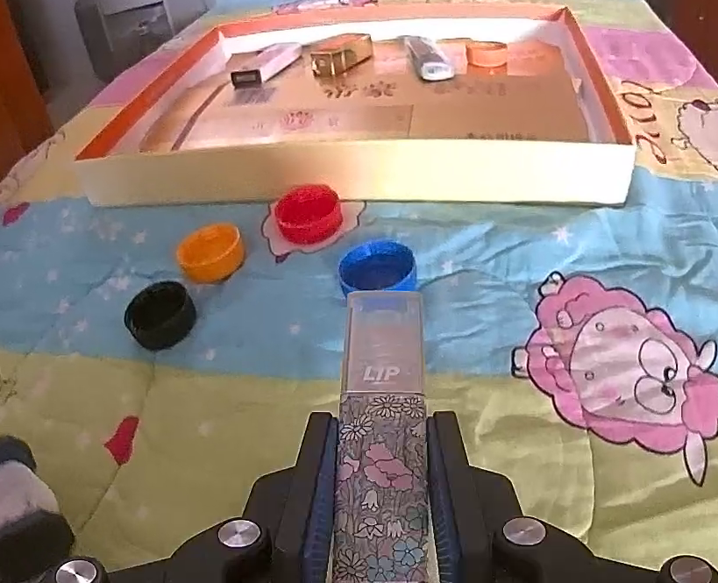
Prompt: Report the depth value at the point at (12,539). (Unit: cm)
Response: 10.6 centimeters.

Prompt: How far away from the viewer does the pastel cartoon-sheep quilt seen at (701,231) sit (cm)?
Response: 21.6 centimeters.

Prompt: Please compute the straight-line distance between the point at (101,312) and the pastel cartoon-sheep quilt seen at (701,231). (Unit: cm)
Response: 28.4 centimeters.

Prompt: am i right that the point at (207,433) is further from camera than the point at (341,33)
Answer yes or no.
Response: No.

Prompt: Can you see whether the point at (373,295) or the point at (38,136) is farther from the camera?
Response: The point at (38,136).

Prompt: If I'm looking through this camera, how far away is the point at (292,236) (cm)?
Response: 24.1 centimeters.

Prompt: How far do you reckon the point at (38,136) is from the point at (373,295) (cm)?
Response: 39.8 centimeters.

